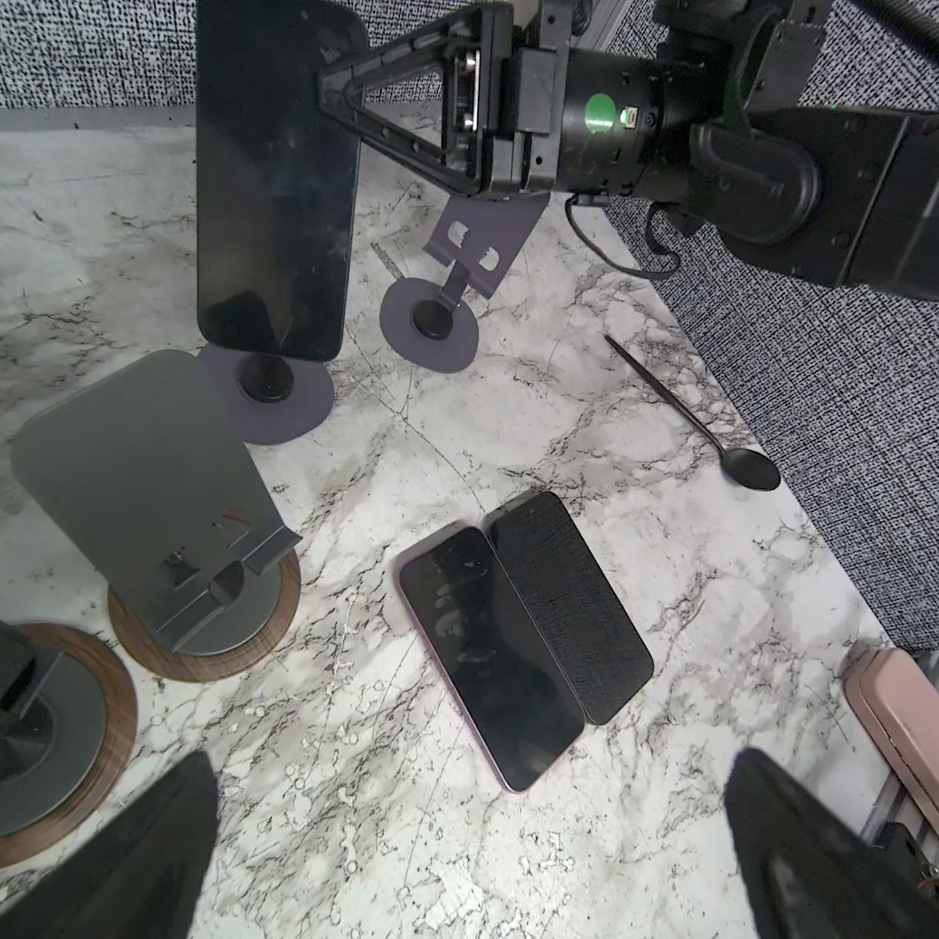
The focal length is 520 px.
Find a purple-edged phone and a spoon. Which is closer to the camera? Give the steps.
Purple-edged phone: at (492, 653), depth ≈ 33.0 cm
Spoon: at (748, 467), depth ≈ 49.9 cm
Depths: 33.0 < 49.9
Closer to the camera: purple-edged phone
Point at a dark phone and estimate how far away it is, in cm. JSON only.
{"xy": [555, 572], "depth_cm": 37.2}
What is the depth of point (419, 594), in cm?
32.4
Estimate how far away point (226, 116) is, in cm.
22.8
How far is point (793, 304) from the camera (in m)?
0.540
